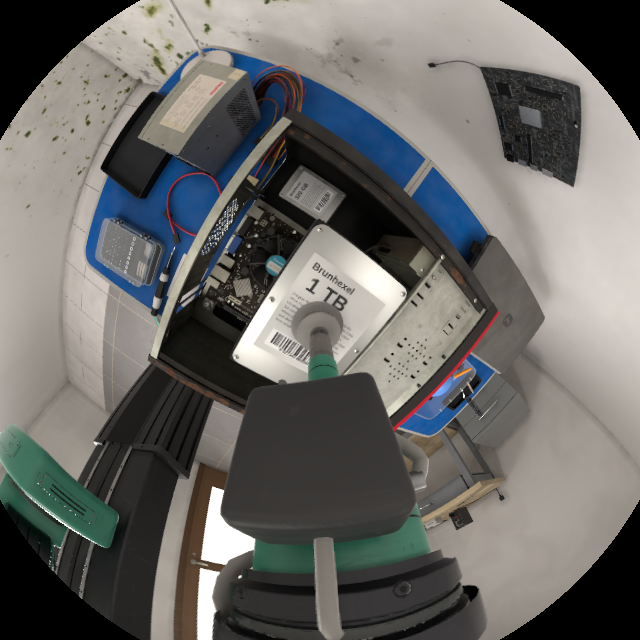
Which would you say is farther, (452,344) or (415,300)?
(452,344)

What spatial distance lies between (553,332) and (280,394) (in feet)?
4.168

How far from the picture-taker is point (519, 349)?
506 millimetres

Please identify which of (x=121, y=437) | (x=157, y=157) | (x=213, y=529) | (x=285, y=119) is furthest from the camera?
(x=213, y=529)

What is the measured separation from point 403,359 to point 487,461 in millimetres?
1863

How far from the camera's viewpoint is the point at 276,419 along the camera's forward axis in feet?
0.136

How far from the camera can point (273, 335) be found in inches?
7.37

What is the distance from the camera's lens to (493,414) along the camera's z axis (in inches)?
39.07

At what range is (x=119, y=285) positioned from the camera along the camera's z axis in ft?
1.162

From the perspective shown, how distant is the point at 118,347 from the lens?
112.1cm

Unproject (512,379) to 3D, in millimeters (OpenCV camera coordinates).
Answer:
(1665, 515, 1352)

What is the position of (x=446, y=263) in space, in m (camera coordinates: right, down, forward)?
(0.163, -0.073, 0.247)

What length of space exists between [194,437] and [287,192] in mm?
562

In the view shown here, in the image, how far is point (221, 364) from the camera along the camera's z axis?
1.156 ft

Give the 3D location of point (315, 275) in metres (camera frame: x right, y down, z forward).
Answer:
(-0.004, -0.035, 0.170)

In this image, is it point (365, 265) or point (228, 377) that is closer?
point (365, 265)

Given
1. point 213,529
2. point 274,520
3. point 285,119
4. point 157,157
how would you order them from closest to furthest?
point 274,520 < point 285,119 < point 157,157 < point 213,529

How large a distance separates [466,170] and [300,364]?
614 mm

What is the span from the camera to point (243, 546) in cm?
114.8

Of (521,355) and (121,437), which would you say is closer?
(121,437)

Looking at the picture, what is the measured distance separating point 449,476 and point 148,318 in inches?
103.29

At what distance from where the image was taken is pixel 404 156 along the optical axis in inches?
12.81

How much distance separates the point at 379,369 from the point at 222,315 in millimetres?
311
